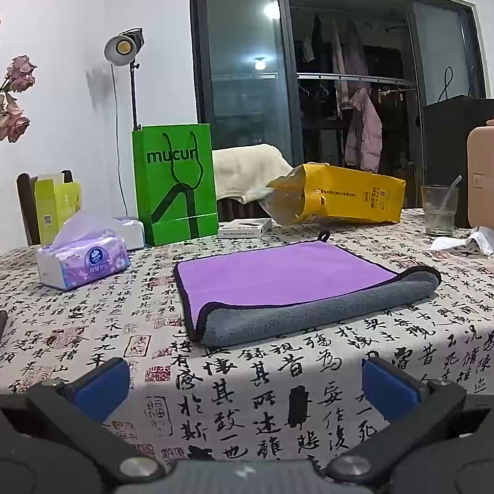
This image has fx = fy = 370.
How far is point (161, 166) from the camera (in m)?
0.797
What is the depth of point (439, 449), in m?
0.058
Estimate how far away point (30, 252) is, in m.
0.912
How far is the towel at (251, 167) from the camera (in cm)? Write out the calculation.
Physical size ≈ 27.5 cm
Edges: (249, 146), (256, 200)
Size in the image = √((256 − 249)² + (200 − 146)²) = 54 px
Depth = focal length × physical size / size in the image = 370 × 27.5 / 54 = 188.4 cm
